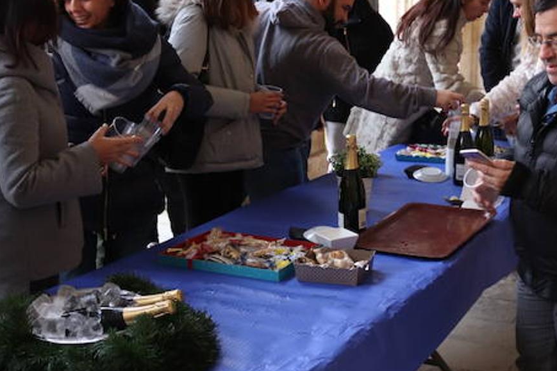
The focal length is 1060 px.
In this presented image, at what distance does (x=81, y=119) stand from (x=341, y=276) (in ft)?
3.69

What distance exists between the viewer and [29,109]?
2614 millimetres

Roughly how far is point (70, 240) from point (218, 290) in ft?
1.65

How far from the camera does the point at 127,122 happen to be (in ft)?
9.76

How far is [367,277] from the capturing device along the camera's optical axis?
2732 mm

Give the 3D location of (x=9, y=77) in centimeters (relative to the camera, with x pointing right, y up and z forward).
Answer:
(-66, 27, 262)

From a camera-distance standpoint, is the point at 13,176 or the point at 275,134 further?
the point at 275,134

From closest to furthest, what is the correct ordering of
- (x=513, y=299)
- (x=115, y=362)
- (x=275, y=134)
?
(x=115, y=362), (x=275, y=134), (x=513, y=299)

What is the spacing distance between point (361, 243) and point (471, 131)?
107cm

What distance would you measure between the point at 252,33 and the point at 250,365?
6.74ft

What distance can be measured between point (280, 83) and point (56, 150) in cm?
157

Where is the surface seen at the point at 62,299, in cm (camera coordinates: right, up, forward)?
(-44, -23, 218)

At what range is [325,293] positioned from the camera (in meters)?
2.60

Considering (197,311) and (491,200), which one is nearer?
(197,311)

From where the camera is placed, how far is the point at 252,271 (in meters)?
2.68

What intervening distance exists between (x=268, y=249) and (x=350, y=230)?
433 millimetres

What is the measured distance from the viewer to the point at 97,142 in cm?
277

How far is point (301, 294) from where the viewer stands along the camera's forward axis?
2.58m

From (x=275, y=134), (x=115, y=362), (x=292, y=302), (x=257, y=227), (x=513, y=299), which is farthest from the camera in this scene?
(x=513, y=299)

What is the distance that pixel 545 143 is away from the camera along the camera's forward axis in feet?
9.00

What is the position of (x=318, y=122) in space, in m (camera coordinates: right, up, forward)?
(0.18, 0.28, 4.76)

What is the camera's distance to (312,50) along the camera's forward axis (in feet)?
13.3

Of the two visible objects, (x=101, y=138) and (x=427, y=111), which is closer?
(x=101, y=138)
